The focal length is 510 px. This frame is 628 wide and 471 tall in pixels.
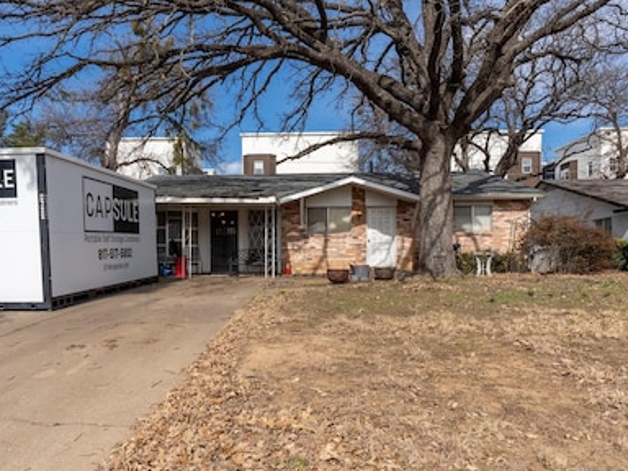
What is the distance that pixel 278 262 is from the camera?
55.5 feet

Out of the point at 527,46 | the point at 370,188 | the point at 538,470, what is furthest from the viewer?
the point at 370,188

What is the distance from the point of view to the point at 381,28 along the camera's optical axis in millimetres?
11858

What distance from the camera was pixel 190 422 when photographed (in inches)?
153

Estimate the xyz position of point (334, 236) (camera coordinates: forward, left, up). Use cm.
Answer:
(1697, -64, -6)

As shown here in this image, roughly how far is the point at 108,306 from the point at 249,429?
281 inches

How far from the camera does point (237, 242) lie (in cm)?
1785

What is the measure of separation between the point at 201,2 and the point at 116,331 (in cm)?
600

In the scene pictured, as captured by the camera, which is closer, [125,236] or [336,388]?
[336,388]

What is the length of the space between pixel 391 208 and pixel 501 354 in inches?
455

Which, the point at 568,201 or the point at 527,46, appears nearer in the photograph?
the point at 527,46

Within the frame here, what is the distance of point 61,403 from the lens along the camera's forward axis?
4.46 metres

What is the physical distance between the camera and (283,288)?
1260 cm

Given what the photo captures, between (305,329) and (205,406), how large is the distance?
3.17 m

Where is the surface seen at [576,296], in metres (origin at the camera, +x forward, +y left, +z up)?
(10.19, -5.08, -1.22)

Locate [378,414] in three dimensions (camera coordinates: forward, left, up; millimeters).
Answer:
(3958, -499, -1403)

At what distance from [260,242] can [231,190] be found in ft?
6.73

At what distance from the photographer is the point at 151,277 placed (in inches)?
572

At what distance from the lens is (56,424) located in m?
3.96

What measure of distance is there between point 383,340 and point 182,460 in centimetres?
371

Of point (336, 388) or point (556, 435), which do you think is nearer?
point (556, 435)

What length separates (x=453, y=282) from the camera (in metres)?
12.7

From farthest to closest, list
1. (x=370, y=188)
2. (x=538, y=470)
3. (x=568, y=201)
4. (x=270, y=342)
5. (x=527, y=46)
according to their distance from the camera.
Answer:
(x=568, y=201), (x=370, y=188), (x=527, y=46), (x=270, y=342), (x=538, y=470)
